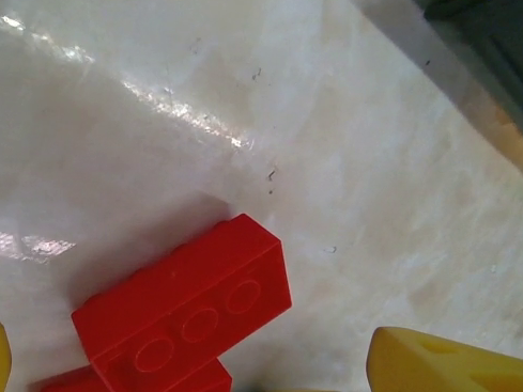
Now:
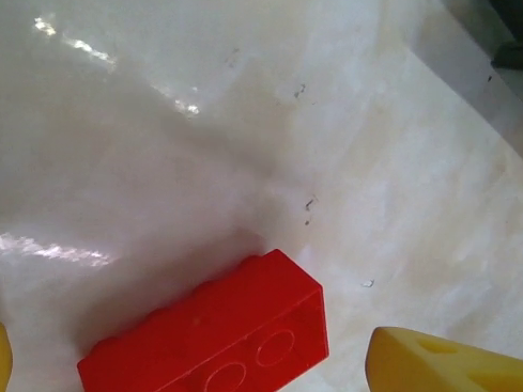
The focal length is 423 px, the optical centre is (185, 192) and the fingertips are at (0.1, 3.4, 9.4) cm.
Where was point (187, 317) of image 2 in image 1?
[166, 272]
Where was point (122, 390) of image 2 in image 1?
[111, 331]
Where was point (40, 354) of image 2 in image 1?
[38, 307]
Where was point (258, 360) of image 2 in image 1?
[228, 307]
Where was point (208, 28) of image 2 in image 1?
[174, 21]
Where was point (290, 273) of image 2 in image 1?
[254, 232]
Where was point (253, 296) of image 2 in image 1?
[222, 252]
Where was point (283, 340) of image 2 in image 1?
[250, 290]
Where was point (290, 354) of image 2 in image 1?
[257, 303]
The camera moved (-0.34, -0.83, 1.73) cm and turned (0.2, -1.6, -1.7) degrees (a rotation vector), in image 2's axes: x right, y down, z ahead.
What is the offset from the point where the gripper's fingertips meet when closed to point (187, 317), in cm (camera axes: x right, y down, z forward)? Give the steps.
Match in image 1: (166, 272)
Lens distortion: small
With the camera's turn undone = (166, 272) rotated by (-0.2, 1.6, 1.7) degrees = (175, 273)
Disparity in y = 273 - 317 = -44 px
Pixels from centre = 273 - 192 = 81 px
Depth = (focal length * move down - pixels from centre * move ahead) / disparity = (423 * (-0.83) - 81 * 1.73) / (-44) = (-351.09 - 140.13) / (-44) = -491.22 / (-44) = 11.2 cm
Right of the camera = (x - centre x) * depth / focal length = (187 - 185) * 11.2 / 423 = 0.1 cm
Down from the camera = (y - centre y) * depth / focal length = (317 - 192) * 11.2 / 423 = 3.3 cm
From the fingertips = (right, down, depth) - fingertips = (0.1, 3.3, 11.2) - (0.1, 3.4, 9.4) = (0.0, -0.1, 1.8) cm
Would the fingertips close on that exact spot? no
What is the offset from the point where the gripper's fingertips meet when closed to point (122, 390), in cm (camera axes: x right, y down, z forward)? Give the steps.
Match in image 1: (111, 331)
Lens distortion: small
With the camera's turn undone = (111, 331) rotated by (-0.2, 1.6, 1.7) degrees = (119, 330)
Disparity in y = 330 - 390 = -60 px
Pixels from centre = 330 - 192 = 138 px
Depth = (focal length * move down - pixels from centre * move ahead) / disparity = (423 * (-0.83) - 138 * 1.73) / (-60) = (-351.09 - 238.74) / (-60) = -589.83 / (-60) = 9.8 cm
Right of the camera = (x - centre x) * depth / focal length = (122 - 185) * 9.8 / 423 = -1.5 cm
Down from the camera = (y - centre y) * depth / focal length = (390 - 192) * 9.8 / 423 = 4.6 cm
From the fingertips = (right, down, depth) - fingertips = (-1.5, 4.6, 9.8) - (0.1, 3.4, 9.4) = (-1.6, 1.2, 0.4) cm
Would the fingertips close on that exact spot? maybe
